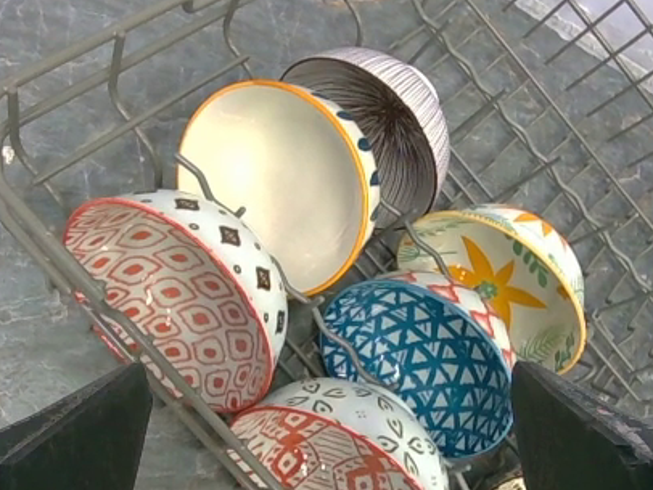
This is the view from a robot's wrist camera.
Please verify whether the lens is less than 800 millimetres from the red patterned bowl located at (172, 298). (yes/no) Yes
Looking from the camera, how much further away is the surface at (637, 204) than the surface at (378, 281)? 244 millimetres
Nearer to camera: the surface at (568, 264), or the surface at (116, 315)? The surface at (116, 315)
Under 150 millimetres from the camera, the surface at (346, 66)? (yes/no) No
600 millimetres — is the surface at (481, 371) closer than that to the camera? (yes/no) Yes
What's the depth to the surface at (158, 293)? 334 millimetres
